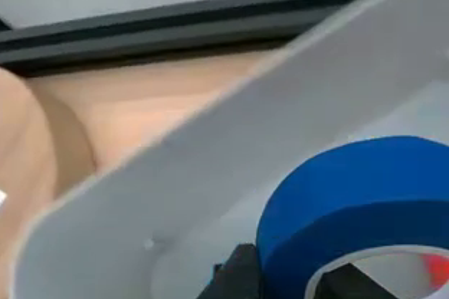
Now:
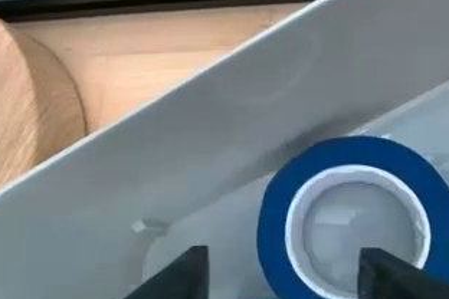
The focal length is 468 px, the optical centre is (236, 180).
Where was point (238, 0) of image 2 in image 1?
[218, 51]
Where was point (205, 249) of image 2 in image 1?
on the gripper
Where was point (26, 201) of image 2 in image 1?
[62, 220]
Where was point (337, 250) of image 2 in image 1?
hidden
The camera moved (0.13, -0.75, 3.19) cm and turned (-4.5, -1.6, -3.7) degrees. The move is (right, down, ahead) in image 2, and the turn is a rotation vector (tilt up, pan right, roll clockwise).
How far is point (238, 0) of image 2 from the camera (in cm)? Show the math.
In image 1: (218, 51)
Lens distortion: small
Without the rotation = (218, 51) rotated by (4.5, 1.6, 3.7) degrees = (241, 10)
Parallax in y = 10 - 0 = 10 px
Pixels from centre = 10 - 180 = -170 px
Depth = (focal length * move down - pixels from centre * move ahead) / parallax = (468 * (-0.75) - (-170) * 3.19) / 10 = (-351 - (-542.3)) / 10 = 191.3 / 10 = 19.1 cm
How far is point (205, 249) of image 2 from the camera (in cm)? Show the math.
In image 1: it moves with the camera, so can't triangulate
Depth ≈ 10.8 cm
